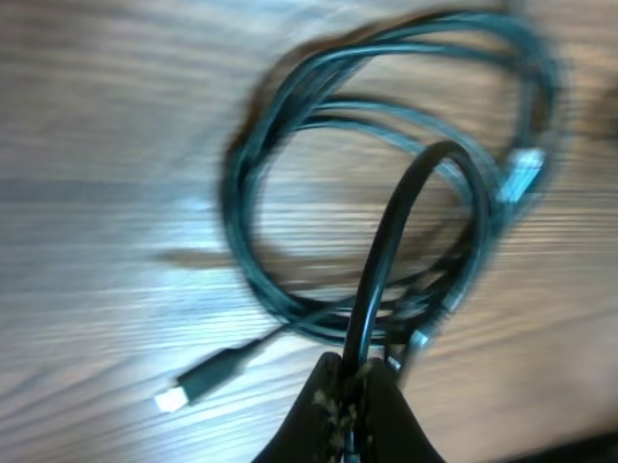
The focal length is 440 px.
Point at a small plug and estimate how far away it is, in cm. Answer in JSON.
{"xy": [220, 366], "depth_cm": 22.4}
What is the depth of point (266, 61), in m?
0.154
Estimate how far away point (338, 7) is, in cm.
15.3
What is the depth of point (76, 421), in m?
0.212
